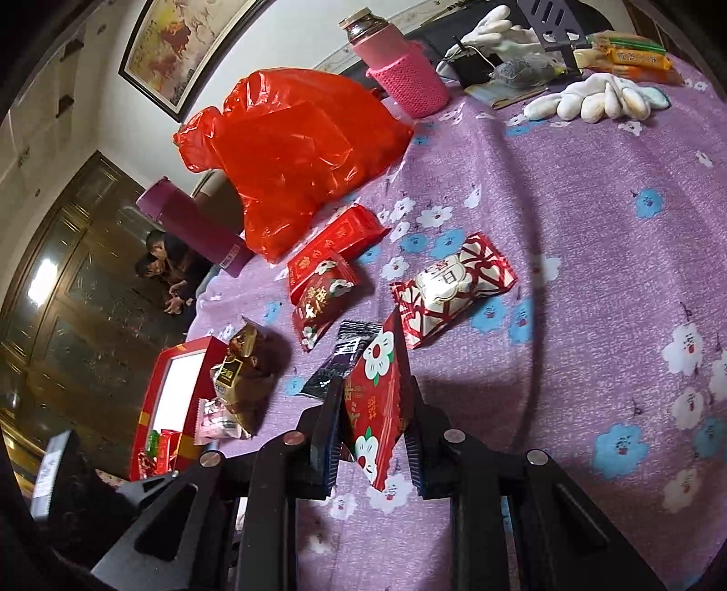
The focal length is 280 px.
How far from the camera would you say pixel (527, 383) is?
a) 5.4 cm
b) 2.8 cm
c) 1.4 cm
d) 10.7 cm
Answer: d
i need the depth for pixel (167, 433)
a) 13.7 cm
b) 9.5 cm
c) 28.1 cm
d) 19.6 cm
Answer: c
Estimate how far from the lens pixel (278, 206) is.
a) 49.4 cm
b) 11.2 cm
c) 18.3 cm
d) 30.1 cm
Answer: d
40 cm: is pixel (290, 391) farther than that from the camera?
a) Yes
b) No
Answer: b
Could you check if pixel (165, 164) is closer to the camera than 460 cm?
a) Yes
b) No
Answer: a
